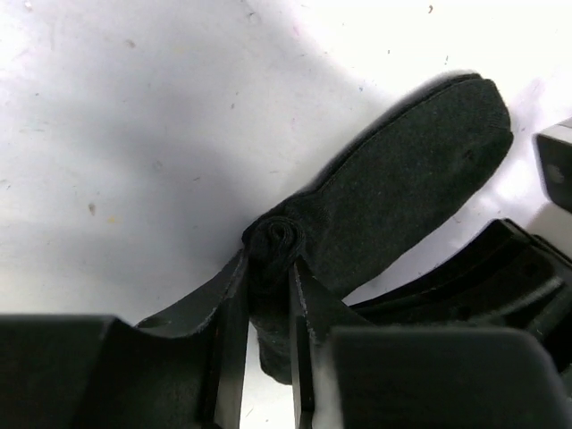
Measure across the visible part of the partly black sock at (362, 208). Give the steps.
Physical span: about 15.4 cm
Edges: (253, 321), (487, 80)
Span in the image = sqrt((487 - 253)^2 + (321 - 80)^2) = 336 px
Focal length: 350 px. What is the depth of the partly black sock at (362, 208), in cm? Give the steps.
Distance = focal length * physical span / span in the image = 350 * 15.4 / 336 = 16.0 cm
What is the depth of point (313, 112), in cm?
13.2
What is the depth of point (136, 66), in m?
0.10
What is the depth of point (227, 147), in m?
0.12
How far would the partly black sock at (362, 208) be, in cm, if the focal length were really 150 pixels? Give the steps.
Distance = focal length * physical span / span in the image = 150 * 15.4 / 336 = 6.9 cm
